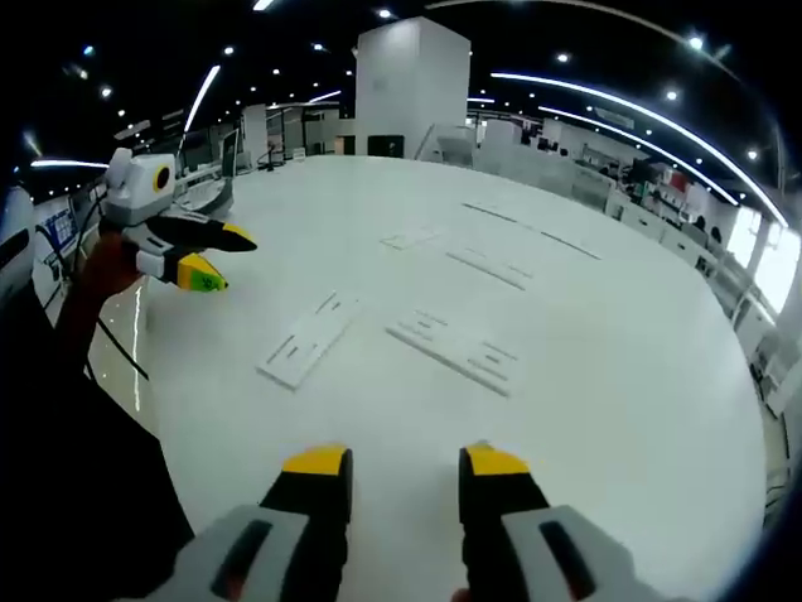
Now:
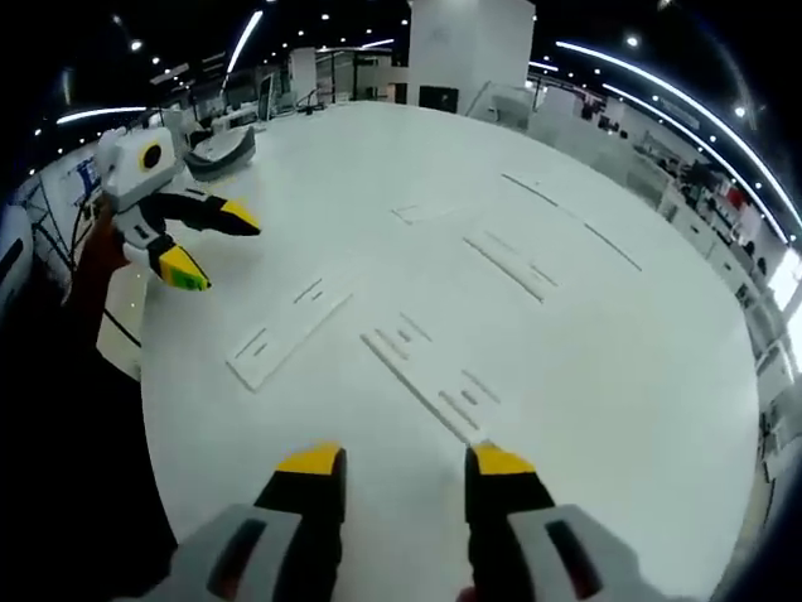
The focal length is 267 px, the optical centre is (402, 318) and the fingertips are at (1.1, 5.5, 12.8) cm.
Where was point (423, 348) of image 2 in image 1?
[443, 330]
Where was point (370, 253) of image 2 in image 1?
[371, 270]
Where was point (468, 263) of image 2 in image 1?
[455, 270]
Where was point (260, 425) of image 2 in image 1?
[308, 418]
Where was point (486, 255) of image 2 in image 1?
[469, 264]
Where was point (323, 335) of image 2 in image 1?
[351, 335]
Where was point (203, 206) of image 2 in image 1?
[205, 226]
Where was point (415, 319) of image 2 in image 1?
[429, 313]
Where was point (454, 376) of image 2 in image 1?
[476, 347]
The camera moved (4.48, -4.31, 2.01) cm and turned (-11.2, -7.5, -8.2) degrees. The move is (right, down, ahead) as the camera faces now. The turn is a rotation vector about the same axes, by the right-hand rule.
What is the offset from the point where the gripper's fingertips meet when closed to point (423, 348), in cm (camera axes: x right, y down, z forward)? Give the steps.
Same point in image 1: (443, 330)
Lens distortion: small
With the camera's turn undone = (443, 330) rotated by (11.2, 7.5, 8.2) degrees = (482, 286)
Parallax in y = 286 - 348 = -62 px
Pixels from centre = 286 - 318 = -32 px
Depth = (focal length * move down - pixels from centre * move ahead) / parallax = (267 * (-4.31) - (-32) * 2.01) / (-62) = (-1150.77 - (-64.32)) / (-62) = -1086.45 / (-62) = 17.5 cm
Right of the camera = (x - centre x) * depth / focal length = (423 - 402) * 17.5 / 267 = 1.4 cm
Down from the camera = (y - centre y) * depth / focal length = (348 - 318) * 17.5 / 267 = 2.0 cm
Offset = (right, down, depth) - fingertips = (1.4, 2.0, 17.5) - (1.1, 5.5, 12.8) = (0.3, -3.5, 4.7) cm
Would closing now pinch that exact spot? no
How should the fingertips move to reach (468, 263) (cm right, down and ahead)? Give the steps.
Same point in image 1: (455, 270)
Lens distortion: small
With the camera's turn undone = (455, 270) rotated by (11.2, 7.5, 8.2) degrees = (508, 222)
Parallax in y = 222 - 263 = -41 px
Pixels from centre = 222 - 318 = -96 px
Depth = (focal length * move down - pixels from centre * move ahead) / parallax = (267 * (-4.31) - (-96) * 2.01) / (-41) = (-1150.77 - (-192.96)) / (-41) = -957.81 / (-41) = 23.4 cm
Right of the camera: about 5.9 cm
Down from the camera: about -5.0 cm
Offset = (right, down, depth) - fingertips = (5.9, -5.0, 23.4) - (1.1, 5.5, 12.8) = (4.8, -10.5, 10.6) cm
Would closing now pinch that exact spot? no
